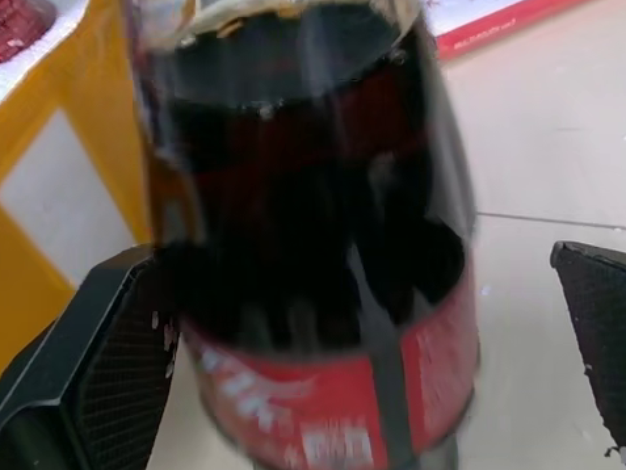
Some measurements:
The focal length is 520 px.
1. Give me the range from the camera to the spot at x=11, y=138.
12.1 cm
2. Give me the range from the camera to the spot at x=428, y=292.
7.9 cm
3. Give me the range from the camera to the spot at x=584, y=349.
9.1 cm
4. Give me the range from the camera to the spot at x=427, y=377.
8.3 cm
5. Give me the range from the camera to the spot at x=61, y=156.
13.9 cm
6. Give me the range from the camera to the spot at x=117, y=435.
6.5 cm
